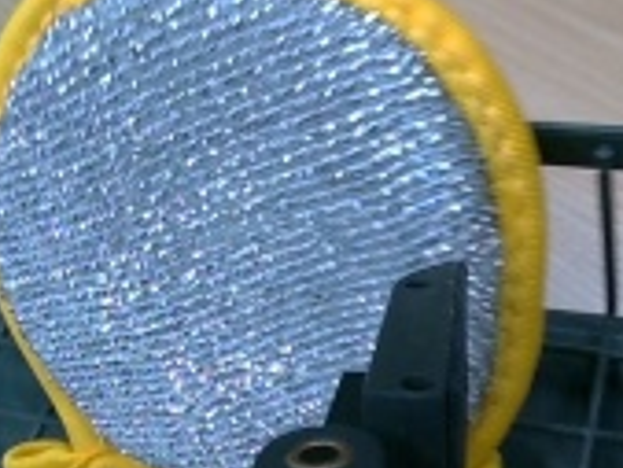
> The surface at (167, 112) is how far from the camera?
[a] 0.250 m
[b] 0.156 m
b
> The surface at (211, 64) is how far from the camera?
[a] 0.216 m
[b] 0.149 m
[c] 0.103 m
[d] 0.071 m
b
> The surface at (517, 46) is how far from the camera?
[a] 0.310 m
[b] 0.145 m
a
